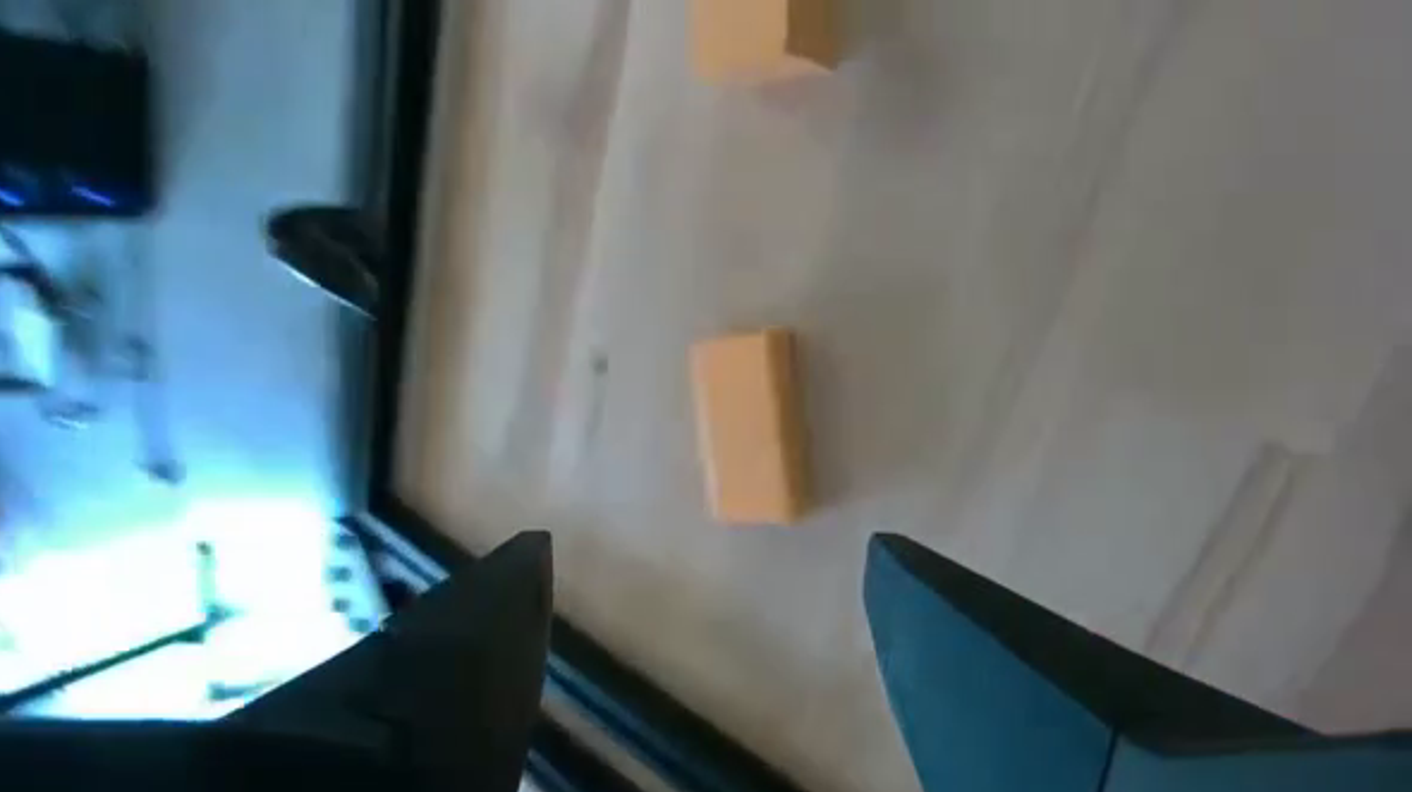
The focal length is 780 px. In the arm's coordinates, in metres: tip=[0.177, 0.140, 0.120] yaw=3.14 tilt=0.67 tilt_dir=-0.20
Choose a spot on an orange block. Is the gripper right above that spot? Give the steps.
Orange block: at (745, 362)
Going straight down, the gripper lands at: (990, 417)
Error right in the picture ≈ -0.069 m
Error up in the picture ≈ 0.012 m
Picture right, in the arm's axes = (cos(yaw), sin(yaw)) = (cos(3.14), sin(3.14)) = (-1.000, 0.002)
Picture up, in the arm's axes = (-sin(yaw), cos(yaw)) = (-0.002, -1.000)
Move = error right * picture right + error up * picture up = -0.069 * (-1.000, 0.002) + 0.012 * (-0.002, -1.000) = (0.069, -0.012) m
Goal = tip + move = (0.177, 0.140) + (0.069, -0.012) = (0.246, 0.128) m
Length of the move = sqrt(0.069^2 + (-0.012)^2) = 0.070 m
Lined up (within 0.02 m)? 0.070 >= 0.02, so no
